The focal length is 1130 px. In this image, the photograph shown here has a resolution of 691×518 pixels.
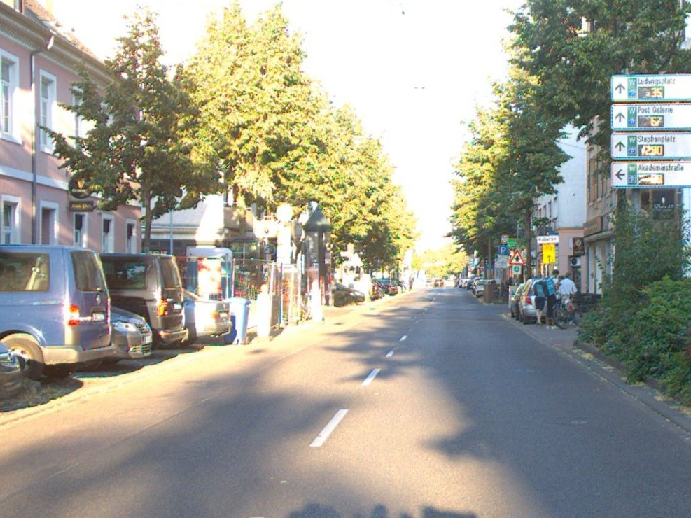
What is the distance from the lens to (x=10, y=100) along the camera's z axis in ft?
111

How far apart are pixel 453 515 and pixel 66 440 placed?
530 centimetres

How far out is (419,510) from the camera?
7375mm

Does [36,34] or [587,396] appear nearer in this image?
[587,396]

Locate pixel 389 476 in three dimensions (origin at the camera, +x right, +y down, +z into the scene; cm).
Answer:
(34, 159, 865)

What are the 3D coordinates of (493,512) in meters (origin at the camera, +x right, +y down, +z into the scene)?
(0.96, 1.58, 7.29)

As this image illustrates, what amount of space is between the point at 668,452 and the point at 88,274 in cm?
1021

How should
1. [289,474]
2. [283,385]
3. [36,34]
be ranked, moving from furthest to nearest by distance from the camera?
[36,34]
[283,385]
[289,474]

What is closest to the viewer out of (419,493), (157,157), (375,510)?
(375,510)

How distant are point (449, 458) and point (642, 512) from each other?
256 centimetres

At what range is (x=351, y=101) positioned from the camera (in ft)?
257

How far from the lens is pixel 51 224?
3687 cm

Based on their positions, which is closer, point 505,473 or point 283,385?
point 505,473

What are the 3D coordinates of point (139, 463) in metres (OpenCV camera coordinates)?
(-1.71, 1.63, 9.68)

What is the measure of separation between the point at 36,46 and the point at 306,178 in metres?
10.5

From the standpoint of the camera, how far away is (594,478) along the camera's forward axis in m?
8.47

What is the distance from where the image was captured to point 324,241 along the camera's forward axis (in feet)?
211

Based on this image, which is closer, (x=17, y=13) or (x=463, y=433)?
(x=463, y=433)

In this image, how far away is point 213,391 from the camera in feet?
52.3

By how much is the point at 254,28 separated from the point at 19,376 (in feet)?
100

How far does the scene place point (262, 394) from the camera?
50.3ft

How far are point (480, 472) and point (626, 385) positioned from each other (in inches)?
313

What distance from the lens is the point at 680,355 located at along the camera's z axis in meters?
14.0
